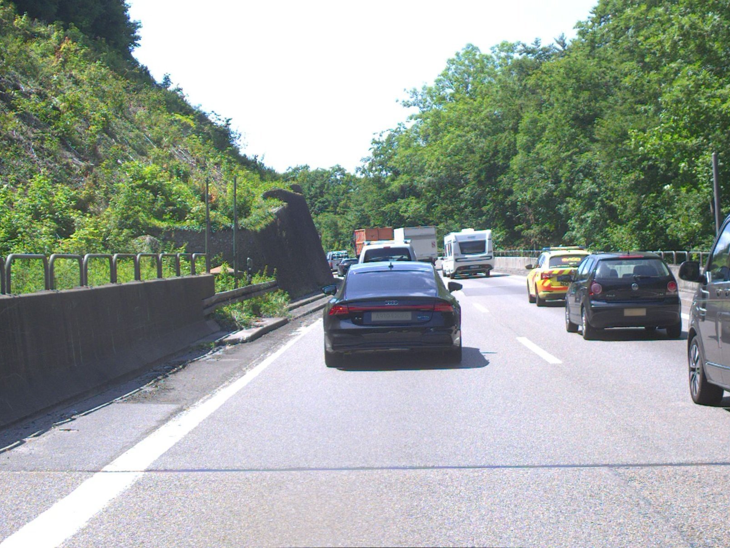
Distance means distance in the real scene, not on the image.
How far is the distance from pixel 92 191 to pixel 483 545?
3749 centimetres

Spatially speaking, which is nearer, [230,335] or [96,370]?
[96,370]

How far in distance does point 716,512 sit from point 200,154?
60804mm

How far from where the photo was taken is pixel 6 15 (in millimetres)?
61301

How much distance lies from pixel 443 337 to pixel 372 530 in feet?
36.9

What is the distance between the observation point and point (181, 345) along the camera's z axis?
2370 cm

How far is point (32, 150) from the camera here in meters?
46.9

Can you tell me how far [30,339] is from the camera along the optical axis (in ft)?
49.6

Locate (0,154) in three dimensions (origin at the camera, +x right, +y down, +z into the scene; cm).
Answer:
(-1035, -338, 4454)

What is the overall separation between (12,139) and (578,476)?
1474 inches

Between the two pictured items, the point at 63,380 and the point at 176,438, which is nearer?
the point at 176,438

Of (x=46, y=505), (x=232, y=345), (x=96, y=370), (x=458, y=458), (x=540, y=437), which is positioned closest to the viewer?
(x=46, y=505)

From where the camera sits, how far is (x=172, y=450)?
12.5 m

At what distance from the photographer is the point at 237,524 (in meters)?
8.96

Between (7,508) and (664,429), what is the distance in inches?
242

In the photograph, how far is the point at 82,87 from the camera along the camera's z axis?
2339 inches

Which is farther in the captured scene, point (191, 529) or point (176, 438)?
point (176, 438)

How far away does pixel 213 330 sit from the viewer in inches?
1076

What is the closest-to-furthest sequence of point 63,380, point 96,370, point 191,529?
1. point 191,529
2. point 63,380
3. point 96,370

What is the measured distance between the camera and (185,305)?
82.2 ft

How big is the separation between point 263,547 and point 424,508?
153cm

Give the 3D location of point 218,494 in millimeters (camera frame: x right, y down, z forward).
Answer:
(-953, 1421, 10174)

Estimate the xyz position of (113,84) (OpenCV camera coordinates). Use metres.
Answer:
(-10.15, -7.59, 63.20)
